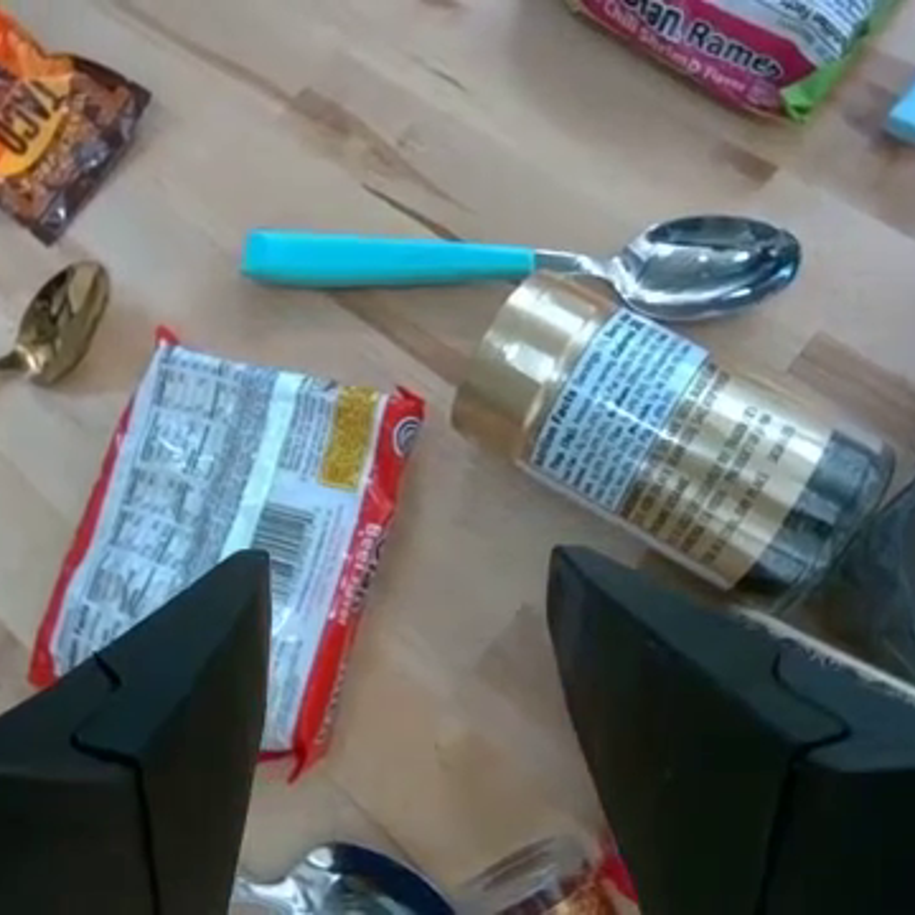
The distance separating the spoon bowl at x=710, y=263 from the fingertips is 0.21 m.
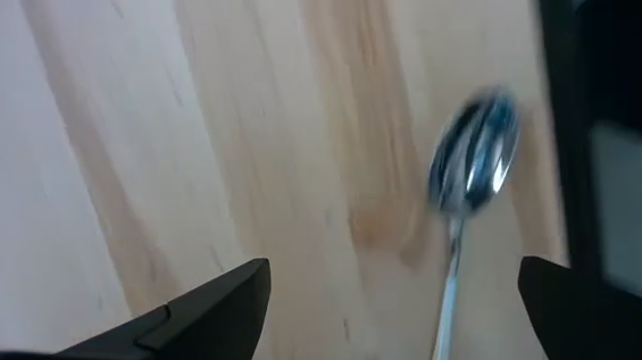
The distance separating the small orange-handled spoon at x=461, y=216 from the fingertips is 0.06 m.
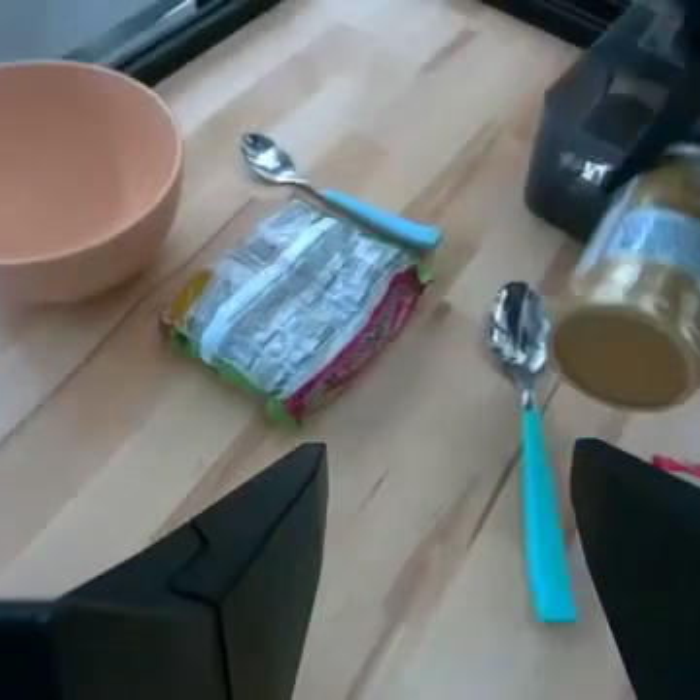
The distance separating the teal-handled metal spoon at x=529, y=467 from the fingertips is 0.23 m.
